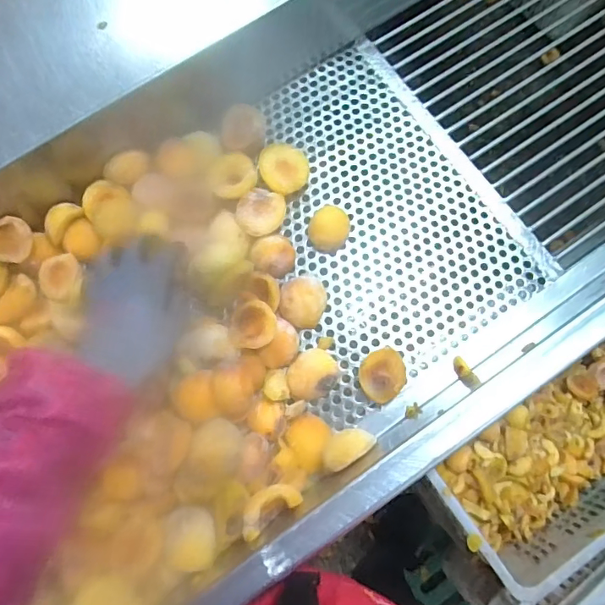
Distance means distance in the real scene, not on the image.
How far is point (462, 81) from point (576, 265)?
292 mm

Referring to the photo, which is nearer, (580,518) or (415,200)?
(415,200)

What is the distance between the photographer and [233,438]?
19.16 inches

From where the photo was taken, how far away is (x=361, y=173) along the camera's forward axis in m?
0.619

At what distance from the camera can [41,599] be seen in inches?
19.49

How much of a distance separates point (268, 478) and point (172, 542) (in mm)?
112

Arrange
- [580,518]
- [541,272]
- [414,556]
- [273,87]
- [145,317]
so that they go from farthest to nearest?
[414,556]
[580,518]
[273,87]
[541,272]
[145,317]

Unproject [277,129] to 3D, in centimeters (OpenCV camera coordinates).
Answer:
(-3.2, -22.7, 63.3)

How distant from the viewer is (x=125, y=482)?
0.510m

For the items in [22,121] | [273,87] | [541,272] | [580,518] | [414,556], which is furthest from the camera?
[414,556]

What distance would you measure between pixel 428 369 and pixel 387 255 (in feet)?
0.471

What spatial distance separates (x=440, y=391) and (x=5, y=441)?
16.72 inches

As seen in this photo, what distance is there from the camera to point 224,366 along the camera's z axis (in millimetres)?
495

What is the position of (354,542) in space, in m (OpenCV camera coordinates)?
(0.138, 0.634, 1.268)

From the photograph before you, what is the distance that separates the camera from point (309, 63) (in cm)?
66.1

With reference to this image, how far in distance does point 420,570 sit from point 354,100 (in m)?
1.192

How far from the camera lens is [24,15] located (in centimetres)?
54.4

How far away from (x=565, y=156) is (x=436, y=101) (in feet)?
0.606

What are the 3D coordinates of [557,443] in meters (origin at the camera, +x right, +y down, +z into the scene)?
(0.490, 0.272, 0.926)

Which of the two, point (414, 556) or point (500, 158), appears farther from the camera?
point (414, 556)

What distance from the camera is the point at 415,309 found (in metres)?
0.578

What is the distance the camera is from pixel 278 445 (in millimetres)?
529

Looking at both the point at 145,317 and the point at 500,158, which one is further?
the point at 500,158
